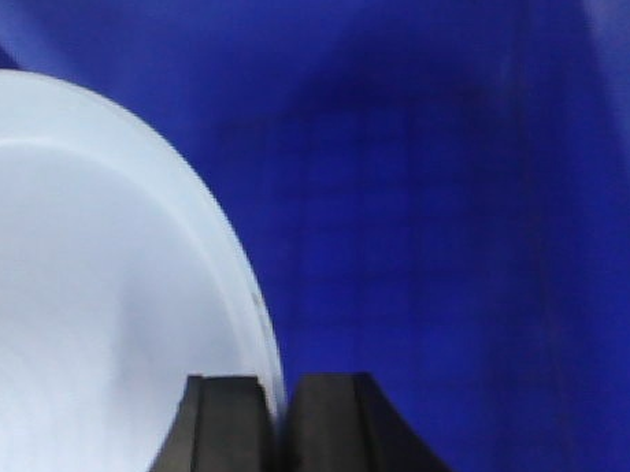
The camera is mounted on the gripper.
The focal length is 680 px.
How far off is the plate at [18, 344] from whoever took this picture? Roughly is fine.
Answer:
Approximately 15 centimeters.
From where this photo was taken, how far away is point [490, 394]? Roughly is fine.
Answer:
Approximately 31 centimeters.
Point [326, 56] is how far from the camera? Roughly is fine.
Answer:
Approximately 41 centimeters.
From point [128, 71], how far is the plate at [18, 344]? Roughly is fine.
Answer:
Approximately 32 centimeters.
Check which of point [569, 365] and point [55, 278] is farther from the camera.
Answer:
Point [569, 365].
